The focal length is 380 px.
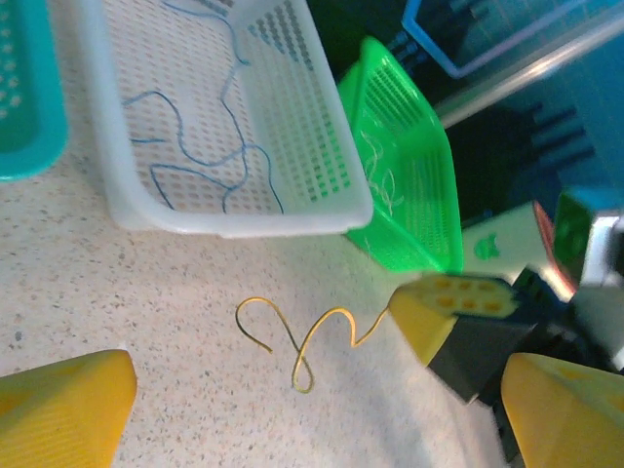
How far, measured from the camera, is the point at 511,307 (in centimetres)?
19.6

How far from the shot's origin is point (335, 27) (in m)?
0.606

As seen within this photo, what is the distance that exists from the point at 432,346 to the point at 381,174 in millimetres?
505

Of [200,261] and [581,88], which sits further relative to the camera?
[581,88]

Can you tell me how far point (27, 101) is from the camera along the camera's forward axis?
189 mm

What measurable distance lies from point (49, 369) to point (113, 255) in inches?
9.20

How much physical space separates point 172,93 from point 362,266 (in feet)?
1.067

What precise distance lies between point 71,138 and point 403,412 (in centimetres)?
47.8

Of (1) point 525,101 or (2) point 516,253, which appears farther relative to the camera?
(1) point 525,101

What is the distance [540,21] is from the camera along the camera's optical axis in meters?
0.668

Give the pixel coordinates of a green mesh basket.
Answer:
(409, 166)

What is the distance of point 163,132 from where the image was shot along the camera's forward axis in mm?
358

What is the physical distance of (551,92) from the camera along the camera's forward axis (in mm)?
734

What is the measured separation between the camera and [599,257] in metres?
0.175

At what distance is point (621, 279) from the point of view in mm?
171

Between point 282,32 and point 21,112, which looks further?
point 282,32

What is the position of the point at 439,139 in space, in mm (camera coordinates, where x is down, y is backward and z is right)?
(-178, -722, 243)

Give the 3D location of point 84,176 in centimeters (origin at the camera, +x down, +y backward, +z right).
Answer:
(-4.4, -29.6, -17.9)
